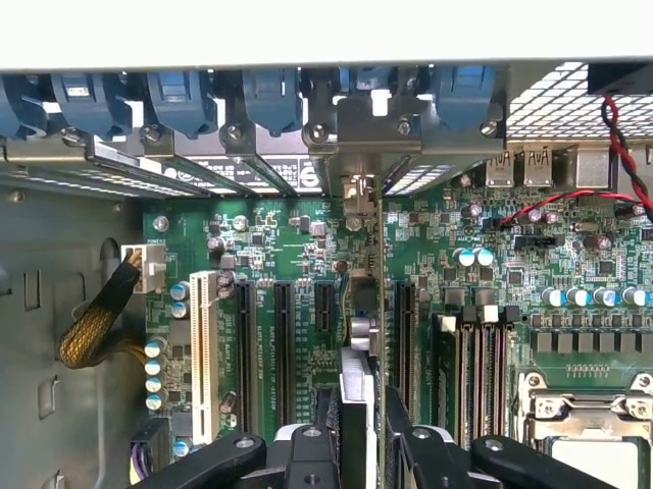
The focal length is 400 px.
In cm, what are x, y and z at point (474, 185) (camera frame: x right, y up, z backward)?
(7.5, 3.2, -20.0)

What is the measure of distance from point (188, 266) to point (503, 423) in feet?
0.60

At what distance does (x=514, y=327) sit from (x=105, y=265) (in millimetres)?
205

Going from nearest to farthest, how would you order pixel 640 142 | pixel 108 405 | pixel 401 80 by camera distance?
pixel 401 80
pixel 640 142
pixel 108 405

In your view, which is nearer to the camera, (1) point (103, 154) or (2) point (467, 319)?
(1) point (103, 154)

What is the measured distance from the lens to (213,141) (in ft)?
0.33

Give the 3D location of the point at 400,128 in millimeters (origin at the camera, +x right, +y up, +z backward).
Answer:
(18, 29, -95)

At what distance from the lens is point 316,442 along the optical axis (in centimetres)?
10.1

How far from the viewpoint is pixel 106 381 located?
0.19 meters

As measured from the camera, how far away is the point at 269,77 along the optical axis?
8.2 cm

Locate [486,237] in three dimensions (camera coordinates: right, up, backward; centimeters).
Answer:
(8.2, 0.6, -20.5)

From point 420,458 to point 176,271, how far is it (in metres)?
0.16

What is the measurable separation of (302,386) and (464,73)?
6.87 inches

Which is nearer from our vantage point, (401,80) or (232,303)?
(401,80)

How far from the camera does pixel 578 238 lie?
8.01 inches

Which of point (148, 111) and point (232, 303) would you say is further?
point (232, 303)

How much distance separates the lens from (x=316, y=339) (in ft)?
0.69

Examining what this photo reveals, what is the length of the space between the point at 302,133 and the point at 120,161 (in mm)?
54

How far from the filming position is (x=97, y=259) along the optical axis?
0.18m

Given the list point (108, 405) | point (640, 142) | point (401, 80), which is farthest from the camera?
point (108, 405)

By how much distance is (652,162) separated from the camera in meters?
0.17

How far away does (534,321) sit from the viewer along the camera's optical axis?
0.674 ft

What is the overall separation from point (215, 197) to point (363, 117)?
0.13 meters
